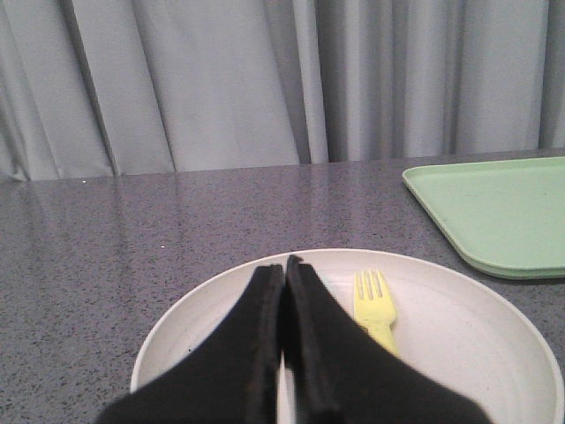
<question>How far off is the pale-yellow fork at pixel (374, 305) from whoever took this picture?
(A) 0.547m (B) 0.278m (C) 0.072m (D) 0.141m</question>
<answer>B</answer>
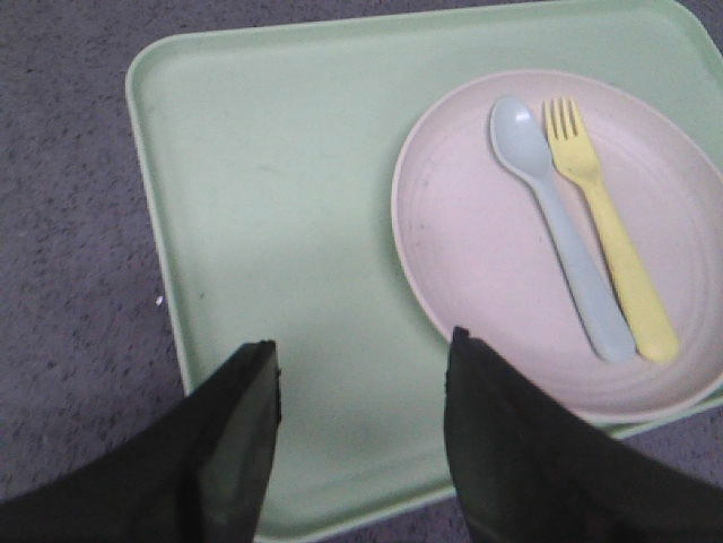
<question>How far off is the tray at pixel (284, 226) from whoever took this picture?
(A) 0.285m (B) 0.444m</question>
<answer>A</answer>
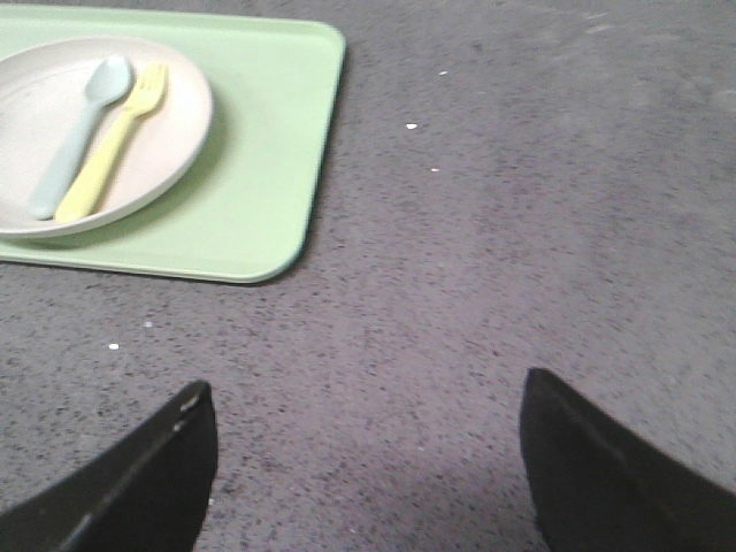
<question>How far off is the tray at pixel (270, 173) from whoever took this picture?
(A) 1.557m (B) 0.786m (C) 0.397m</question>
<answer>C</answer>
